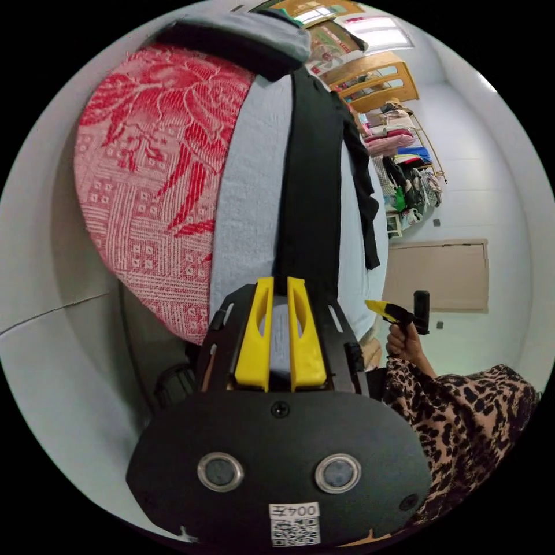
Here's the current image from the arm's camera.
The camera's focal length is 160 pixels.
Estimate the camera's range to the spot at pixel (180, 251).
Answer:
~133 millimeters
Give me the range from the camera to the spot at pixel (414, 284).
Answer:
~1926 millimeters
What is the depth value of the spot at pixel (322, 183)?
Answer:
~261 millimeters
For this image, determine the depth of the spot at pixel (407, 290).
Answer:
~2004 millimeters
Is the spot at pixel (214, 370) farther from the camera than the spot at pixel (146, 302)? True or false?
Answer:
False
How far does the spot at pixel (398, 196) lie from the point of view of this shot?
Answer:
~1515 millimeters
